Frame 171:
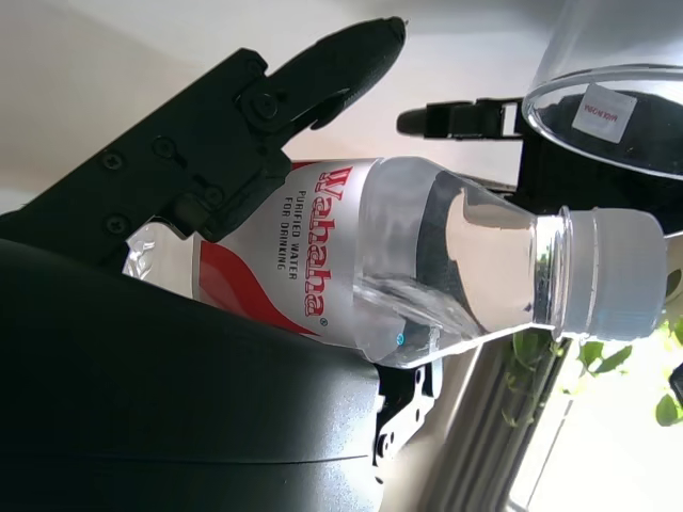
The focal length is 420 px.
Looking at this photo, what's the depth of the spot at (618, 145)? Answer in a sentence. The camera is separated from the spot at (618, 145) by 13.2 cm.
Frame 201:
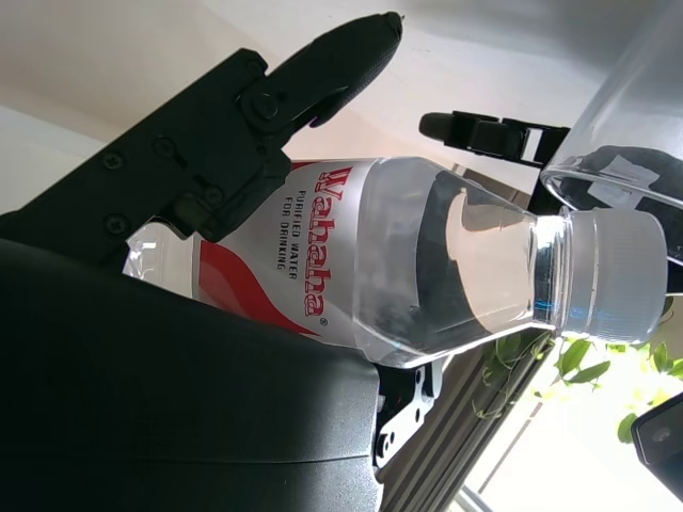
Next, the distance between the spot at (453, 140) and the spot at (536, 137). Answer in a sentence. distance from the spot at (453, 140) to the spot at (536, 137) is roughly 5.1 cm
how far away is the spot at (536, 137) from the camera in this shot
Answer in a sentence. Looking through the camera, the spot at (536, 137) is about 25.3 cm away.
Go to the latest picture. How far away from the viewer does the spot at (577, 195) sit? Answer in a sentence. The distance between the lens and the spot at (577, 195) is 13.3 cm.
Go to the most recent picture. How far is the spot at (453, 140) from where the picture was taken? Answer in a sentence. The spot at (453, 140) lies at roughly 27.6 cm from the camera.
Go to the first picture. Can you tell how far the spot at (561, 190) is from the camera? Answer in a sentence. Relative to the camera, the spot at (561, 190) sits at a depth of 22.4 cm.
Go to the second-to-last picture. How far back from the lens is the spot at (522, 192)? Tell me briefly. The depth at the spot at (522, 192) is 24.3 cm.
